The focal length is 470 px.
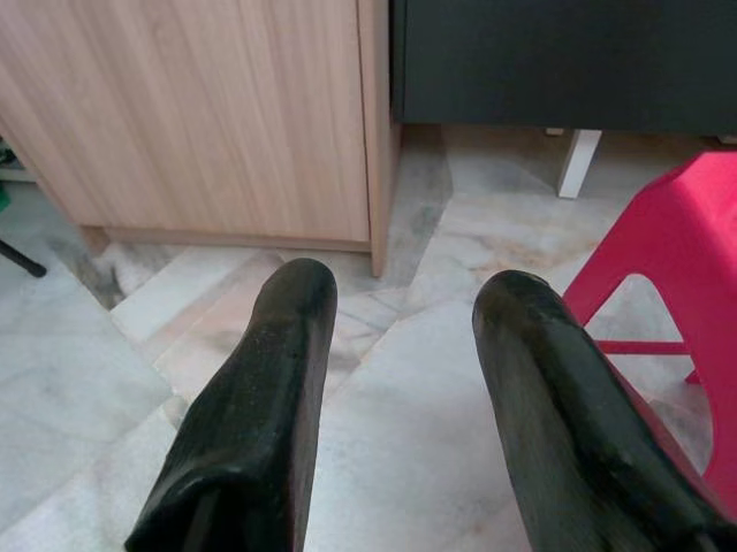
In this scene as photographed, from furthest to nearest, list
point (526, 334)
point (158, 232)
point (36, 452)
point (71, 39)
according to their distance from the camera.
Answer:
point (158, 232), point (36, 452), point (71, 39), point (526, 334)

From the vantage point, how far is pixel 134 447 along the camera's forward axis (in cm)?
66.0

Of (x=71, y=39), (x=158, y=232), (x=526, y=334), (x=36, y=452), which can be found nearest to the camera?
(x=526, y=334)

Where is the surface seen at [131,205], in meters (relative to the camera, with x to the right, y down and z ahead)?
(-0.398, -0.116, 0.781)

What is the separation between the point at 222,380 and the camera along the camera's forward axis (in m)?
0.063

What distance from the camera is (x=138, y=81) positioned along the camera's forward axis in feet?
1.984

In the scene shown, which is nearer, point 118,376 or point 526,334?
point 526,334

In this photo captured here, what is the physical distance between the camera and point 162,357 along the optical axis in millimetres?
751

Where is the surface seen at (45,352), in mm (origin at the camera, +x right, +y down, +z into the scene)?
(-535, 129, 770)

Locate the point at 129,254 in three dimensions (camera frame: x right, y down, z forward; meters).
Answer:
(-0.462, -0.038, 0.898)

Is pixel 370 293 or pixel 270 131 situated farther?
pixel 370 293

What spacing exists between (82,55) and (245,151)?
8.85 inches

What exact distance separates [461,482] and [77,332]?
0.662 meters

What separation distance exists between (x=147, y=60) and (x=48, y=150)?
0.262m

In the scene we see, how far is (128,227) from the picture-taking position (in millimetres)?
827

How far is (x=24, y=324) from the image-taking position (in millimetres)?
807

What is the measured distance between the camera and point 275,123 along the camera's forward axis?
0.628 meters

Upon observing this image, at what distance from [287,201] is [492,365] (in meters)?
0.668

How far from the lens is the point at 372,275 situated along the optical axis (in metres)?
0.847

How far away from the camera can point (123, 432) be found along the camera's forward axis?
67.4cm

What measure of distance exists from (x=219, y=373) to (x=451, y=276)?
2.603 feet

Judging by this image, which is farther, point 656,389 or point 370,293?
point 370,293

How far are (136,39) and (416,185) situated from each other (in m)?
0.593
